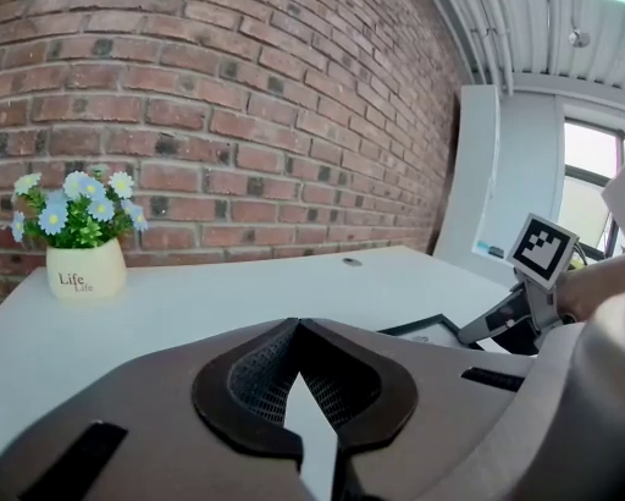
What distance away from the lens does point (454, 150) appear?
112.3 centimetres

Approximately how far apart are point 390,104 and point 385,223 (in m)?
0.47

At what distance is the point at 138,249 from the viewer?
26.8cm

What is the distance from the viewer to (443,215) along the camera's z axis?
4.224 ft

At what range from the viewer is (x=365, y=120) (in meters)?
0.49

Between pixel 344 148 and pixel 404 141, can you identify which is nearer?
pixel 344 148

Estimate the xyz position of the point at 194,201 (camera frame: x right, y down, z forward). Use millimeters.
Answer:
(-227, -93, 306)

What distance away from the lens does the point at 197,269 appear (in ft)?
1.06

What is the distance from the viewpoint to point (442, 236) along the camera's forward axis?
116.0cm

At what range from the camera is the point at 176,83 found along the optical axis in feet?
0.64

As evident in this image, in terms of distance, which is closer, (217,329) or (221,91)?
(217,329)

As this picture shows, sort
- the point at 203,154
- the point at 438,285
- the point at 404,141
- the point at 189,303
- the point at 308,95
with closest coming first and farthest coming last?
the point at 189,303 < the point at 203,154 < the point at 308,95 < the point at 438,285 < the point at 404,141

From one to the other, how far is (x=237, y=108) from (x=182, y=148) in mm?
134

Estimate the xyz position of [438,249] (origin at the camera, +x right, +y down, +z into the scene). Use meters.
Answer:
(0.889, 0.012, 1.190)

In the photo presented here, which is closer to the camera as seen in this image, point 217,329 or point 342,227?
point 217,329

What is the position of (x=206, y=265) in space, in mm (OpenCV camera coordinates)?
(-215, 35, 344)

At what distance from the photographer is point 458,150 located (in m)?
0.98

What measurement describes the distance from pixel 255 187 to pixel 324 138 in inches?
8.91

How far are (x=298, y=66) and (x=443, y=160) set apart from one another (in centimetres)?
114.9

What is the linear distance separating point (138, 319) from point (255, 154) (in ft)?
1.17

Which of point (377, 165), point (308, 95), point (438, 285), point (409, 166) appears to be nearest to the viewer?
point (308, 95)

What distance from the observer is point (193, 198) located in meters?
0.30

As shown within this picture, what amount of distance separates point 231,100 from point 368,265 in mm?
529
